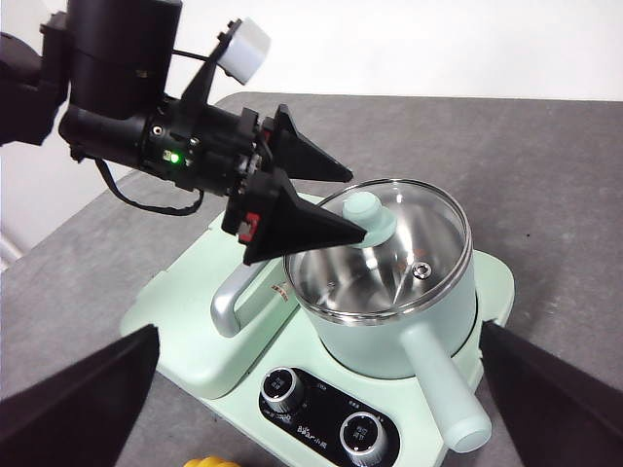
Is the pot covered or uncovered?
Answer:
Covered
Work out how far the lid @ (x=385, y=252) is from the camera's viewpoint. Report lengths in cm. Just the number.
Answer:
34.3
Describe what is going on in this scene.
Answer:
A black robot gripper on an arm reaches in from the upper left toward the knob of a small pale green pot. The pot sits on a matching pale green electric cooker with two dials, on a dark grey surface. Part of a yellow object shows at the bottom edge, and two dark blurry shapes fill the lower corners.
